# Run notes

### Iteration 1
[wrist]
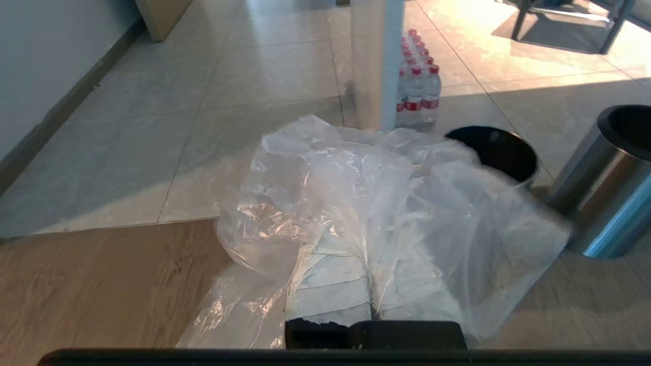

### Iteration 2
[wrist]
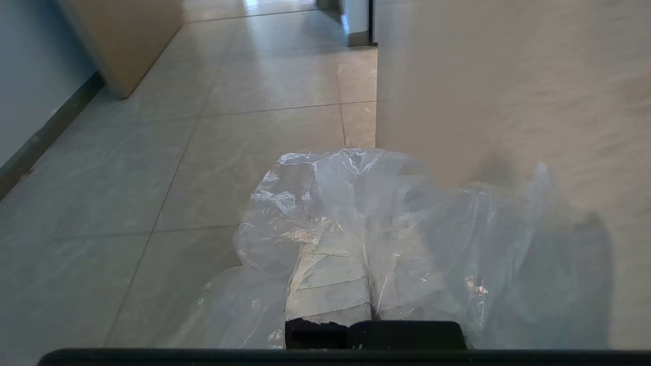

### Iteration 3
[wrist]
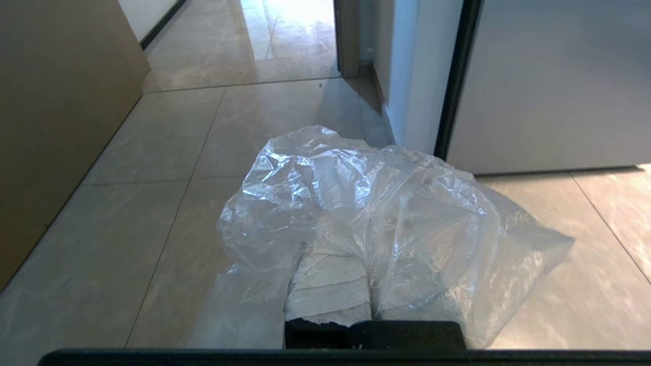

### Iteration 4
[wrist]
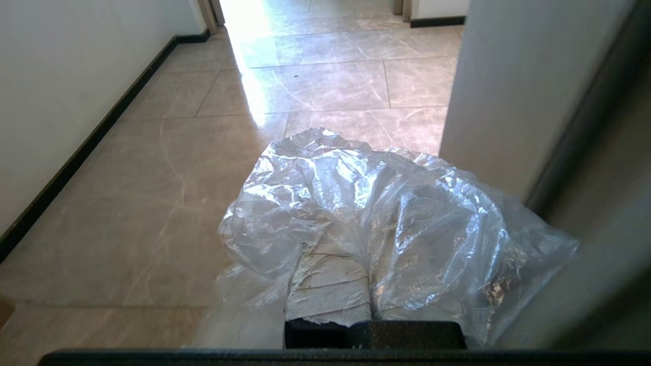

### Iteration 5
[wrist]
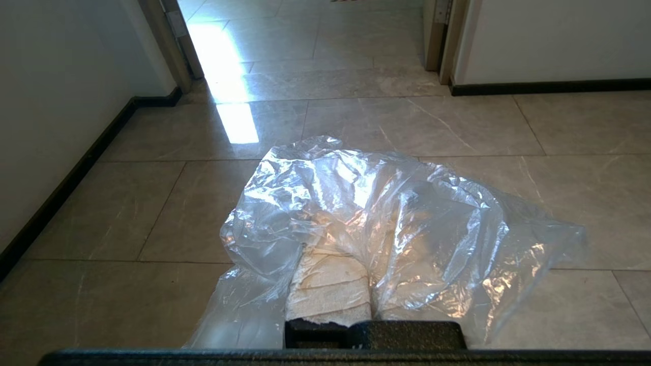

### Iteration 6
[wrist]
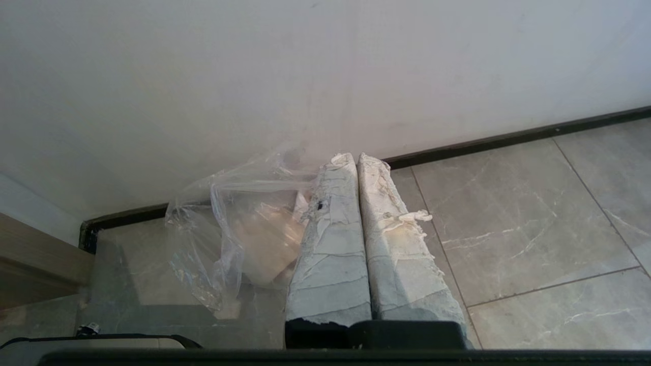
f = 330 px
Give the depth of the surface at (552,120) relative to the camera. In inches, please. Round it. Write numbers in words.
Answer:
Thirty-three inches.
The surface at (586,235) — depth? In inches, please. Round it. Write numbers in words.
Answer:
Thirty inches.
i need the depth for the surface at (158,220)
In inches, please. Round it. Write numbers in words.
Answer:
Thirty-two inches.
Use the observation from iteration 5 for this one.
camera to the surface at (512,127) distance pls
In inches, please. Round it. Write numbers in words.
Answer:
Forty-six inches.
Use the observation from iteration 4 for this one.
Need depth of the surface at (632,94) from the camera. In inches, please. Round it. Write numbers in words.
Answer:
Five inches.
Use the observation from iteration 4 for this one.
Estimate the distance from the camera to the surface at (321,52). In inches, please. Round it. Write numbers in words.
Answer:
Sixty-seven inches.
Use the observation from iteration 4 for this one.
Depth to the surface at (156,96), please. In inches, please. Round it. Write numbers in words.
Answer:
Sixty-one inches.
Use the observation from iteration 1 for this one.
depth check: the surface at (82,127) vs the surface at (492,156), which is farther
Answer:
The surface at (82,127).
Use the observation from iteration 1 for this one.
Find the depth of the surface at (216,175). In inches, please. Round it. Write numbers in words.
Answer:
Forty-four inches.
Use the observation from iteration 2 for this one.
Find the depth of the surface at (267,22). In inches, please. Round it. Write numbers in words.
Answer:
Eighty-six inches.
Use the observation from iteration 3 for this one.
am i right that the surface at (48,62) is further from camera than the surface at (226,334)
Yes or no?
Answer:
Yes.
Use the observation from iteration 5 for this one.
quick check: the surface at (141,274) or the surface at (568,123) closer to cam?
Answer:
The surface at (141,274).
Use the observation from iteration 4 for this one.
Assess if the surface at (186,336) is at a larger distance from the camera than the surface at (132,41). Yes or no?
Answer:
No.
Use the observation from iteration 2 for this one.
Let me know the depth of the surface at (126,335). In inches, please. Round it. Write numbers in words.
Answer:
Thirty inches.
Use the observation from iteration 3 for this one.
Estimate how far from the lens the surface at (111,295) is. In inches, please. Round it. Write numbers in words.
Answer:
Thirty-three inches.
